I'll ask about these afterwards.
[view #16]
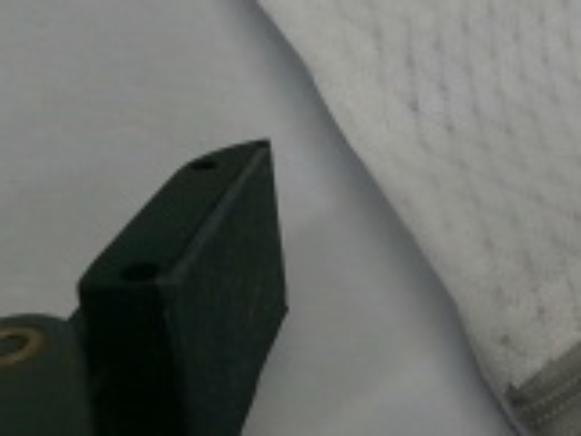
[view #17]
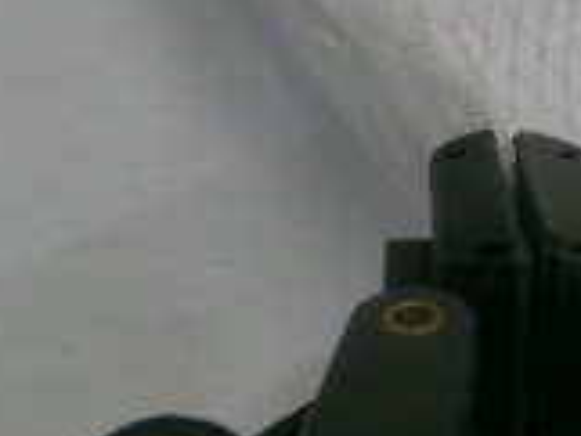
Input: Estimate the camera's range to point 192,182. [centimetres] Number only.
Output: 13.2
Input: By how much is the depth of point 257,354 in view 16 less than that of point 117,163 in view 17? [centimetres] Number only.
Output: 3.5
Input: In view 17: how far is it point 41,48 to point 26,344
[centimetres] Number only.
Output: 4.9
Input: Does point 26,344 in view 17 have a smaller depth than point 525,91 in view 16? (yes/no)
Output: yes
